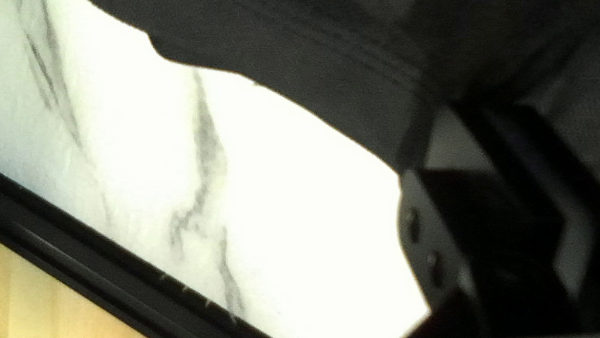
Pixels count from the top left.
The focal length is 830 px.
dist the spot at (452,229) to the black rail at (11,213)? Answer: about 0.192 meters
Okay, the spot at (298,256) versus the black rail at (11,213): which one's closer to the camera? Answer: the spot at (298,256)
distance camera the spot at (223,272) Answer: about 0.265 meters
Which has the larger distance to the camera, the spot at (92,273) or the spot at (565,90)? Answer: the spot at (92,273)
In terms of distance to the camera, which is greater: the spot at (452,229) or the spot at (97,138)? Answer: the spot at (97,138)
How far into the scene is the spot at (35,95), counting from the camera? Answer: about 0.246 meters
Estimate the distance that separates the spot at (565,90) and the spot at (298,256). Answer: about 0.104 meters
